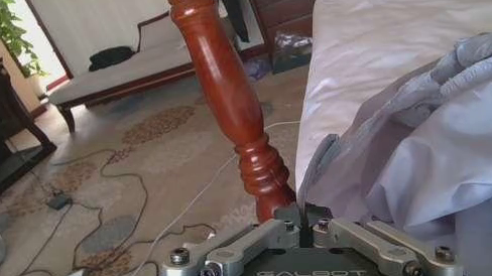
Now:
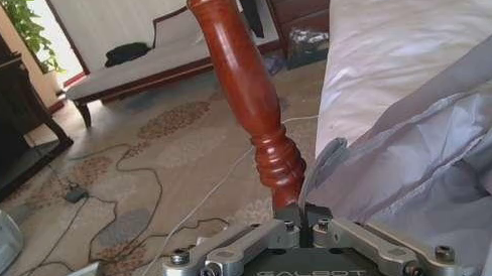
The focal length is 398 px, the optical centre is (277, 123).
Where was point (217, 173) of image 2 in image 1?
[202, 178]
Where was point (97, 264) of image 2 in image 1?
[81, 271]
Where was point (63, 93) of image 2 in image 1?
[45, 97]
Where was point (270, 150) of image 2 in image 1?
[254, 159]
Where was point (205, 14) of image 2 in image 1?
[188, 27]
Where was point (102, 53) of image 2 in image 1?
[86, 57]
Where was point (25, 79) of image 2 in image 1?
[7, 83]
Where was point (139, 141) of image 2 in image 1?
[124, 146]
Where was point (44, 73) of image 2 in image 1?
[26, 76]
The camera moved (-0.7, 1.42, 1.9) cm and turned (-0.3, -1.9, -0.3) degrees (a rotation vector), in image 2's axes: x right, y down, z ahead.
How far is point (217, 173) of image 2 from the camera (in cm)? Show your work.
Same point in image 1: (202, 178)
Lens distortion: small
Corrected for the turn = (202, 178) rotated by (0.3, 1.9, 0.3) degrees = (215, 175)
Disparity in x = 215 - 217 = -2 px, too small to triangulate
Depth by eye ≈ 194.1 cm
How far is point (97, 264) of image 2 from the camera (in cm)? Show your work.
Same point in image 1: (81, 271)
Lens distortion: small
Corrected for the turn = (81, 271) rotated by (0.3, 1.9, 0.3) degrees = (97, 265)
Disparity in y = 265 - 264 = 1 px, too small to triangulate
Depth by eye ≈ 150.2 cm
